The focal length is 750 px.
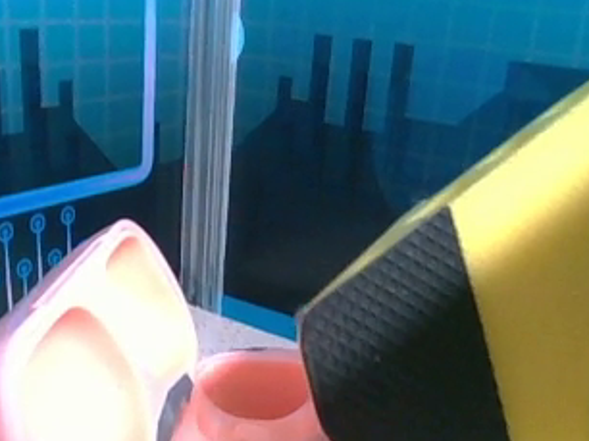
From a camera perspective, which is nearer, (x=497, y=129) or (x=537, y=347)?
(x=537, y=347)

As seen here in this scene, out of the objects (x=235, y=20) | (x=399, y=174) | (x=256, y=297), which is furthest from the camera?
(x=256, y=297)

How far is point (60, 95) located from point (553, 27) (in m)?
0.428

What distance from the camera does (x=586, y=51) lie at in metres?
0.641

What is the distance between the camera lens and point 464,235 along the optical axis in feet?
0.269

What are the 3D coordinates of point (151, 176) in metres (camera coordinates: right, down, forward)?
(-0.153, -0.046, 0.798)

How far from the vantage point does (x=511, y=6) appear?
665mm

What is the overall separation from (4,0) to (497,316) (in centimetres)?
61.1

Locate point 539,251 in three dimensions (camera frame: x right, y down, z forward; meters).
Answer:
(0.026, 0.003, 0.083)

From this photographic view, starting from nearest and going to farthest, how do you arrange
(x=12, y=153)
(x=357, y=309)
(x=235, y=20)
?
(x=357, y=309), (x=12, y=153), (x=235, y=20)

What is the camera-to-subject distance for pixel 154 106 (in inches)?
30.70

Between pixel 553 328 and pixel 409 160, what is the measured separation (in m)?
0.665

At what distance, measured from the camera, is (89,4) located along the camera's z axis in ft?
2.235

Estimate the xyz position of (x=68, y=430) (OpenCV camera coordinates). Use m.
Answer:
(-0.023, 0.021, 0.073)

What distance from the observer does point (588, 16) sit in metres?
0.636

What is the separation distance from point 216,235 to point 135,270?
0.767m

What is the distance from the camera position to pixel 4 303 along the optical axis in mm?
660

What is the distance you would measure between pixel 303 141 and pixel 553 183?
2.349ft

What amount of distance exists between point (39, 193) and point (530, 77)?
443mm

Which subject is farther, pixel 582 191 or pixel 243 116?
pixel 243 116

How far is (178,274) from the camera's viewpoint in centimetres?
86.9

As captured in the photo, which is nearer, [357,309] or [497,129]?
[357,309]

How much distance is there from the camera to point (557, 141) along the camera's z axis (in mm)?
87
